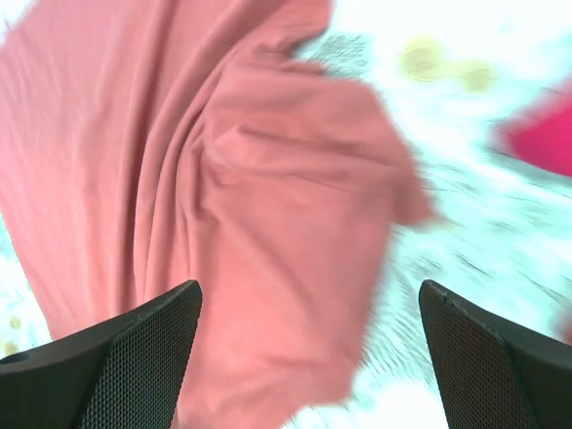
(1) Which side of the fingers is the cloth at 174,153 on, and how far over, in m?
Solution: left 0.128 m
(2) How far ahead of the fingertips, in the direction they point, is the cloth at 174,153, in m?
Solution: about 0.206 m
